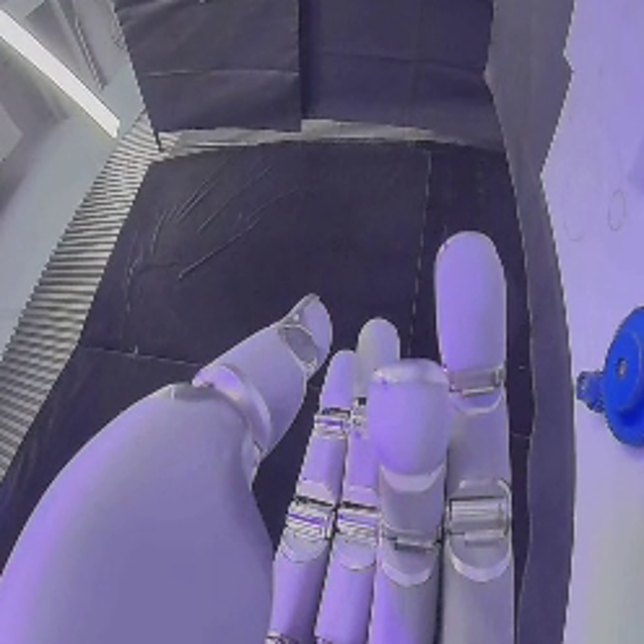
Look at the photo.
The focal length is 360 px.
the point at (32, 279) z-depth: 1.3 m.
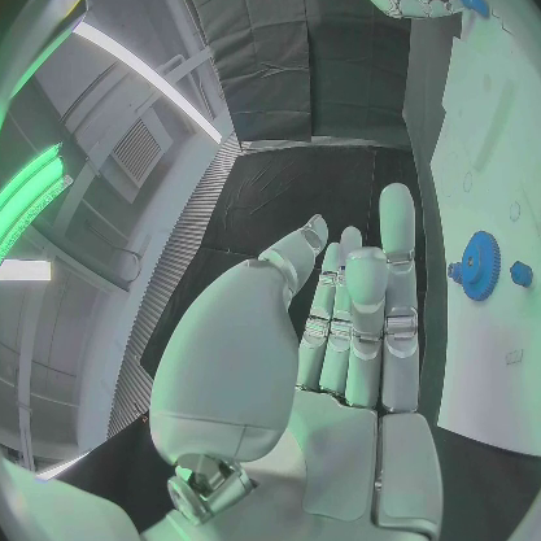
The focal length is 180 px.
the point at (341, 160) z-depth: 1.0 m.
